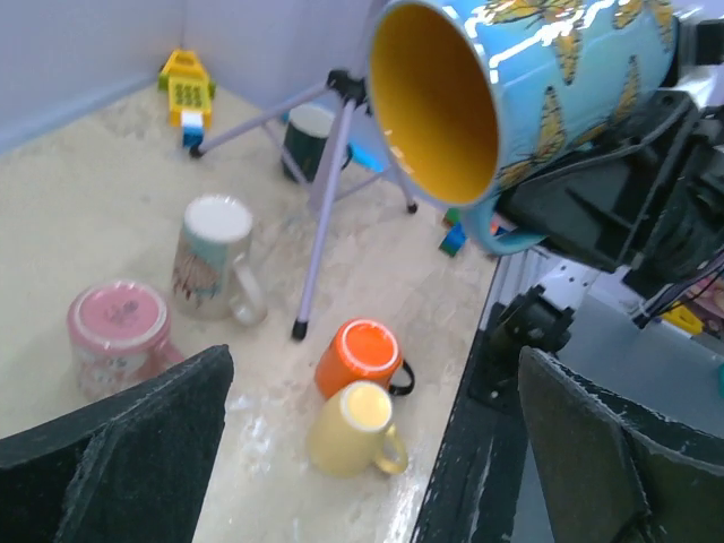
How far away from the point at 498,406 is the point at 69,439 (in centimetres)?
64.6

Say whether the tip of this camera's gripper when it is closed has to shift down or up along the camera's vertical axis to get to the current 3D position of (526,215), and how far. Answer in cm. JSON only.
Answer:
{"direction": "up", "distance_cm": 5.2}

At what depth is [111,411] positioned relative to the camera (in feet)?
0.316

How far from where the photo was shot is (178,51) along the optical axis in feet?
3.104

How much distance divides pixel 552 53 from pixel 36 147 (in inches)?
30.37

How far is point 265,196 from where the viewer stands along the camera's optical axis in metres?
0.807

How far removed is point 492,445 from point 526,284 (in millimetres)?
326

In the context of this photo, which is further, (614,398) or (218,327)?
(218,327)

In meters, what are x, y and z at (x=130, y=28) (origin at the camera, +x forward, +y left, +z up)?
(0.815, 0.373, 0.393)

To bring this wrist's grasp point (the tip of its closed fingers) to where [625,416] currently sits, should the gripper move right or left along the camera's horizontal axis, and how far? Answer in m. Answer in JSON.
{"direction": "right", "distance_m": 0.045}

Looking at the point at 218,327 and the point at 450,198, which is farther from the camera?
the point at 218,327

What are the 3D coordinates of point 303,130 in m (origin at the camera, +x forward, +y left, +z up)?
(0.783, 0.091, 0.224)

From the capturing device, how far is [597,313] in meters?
0.877

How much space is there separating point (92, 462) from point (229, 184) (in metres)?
0.753

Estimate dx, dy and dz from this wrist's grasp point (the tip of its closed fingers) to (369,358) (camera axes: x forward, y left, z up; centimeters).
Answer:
(41.1, -0.6, -7.4)

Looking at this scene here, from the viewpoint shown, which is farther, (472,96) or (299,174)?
(299,174)

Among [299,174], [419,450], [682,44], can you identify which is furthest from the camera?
[299,174]

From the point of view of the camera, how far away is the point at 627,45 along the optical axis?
18.2cm

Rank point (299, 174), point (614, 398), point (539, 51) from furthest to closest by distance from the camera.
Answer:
point (299, 174), point (539, 51), point (614, 398)

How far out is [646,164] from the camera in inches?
9.48

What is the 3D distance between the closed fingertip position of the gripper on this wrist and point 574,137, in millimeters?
126

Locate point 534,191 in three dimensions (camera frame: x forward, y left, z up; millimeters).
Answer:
(222, -81, 37)

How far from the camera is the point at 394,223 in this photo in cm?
86.5

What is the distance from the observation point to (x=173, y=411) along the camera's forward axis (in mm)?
111

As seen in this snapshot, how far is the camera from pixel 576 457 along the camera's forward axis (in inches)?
3.80

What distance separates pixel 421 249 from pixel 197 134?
413 millimetres

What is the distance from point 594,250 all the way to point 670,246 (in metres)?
0.105
